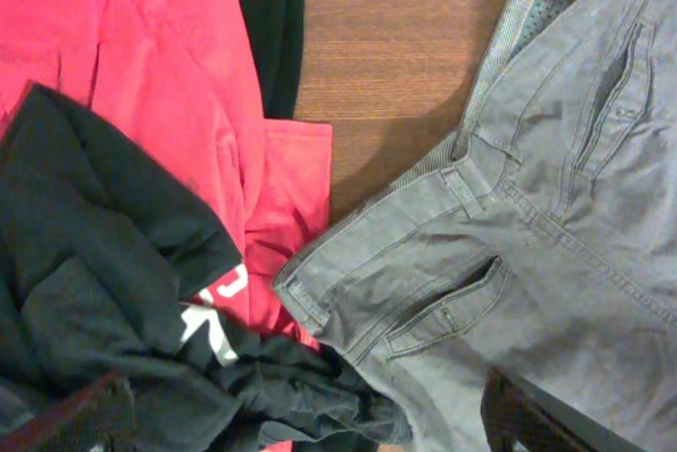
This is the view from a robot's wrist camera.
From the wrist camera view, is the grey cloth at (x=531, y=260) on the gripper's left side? Nope.
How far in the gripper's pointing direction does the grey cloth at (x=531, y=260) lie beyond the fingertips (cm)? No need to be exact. 25cm.
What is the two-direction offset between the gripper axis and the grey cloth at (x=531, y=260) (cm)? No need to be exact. Right by 19cm, down by 10cm.
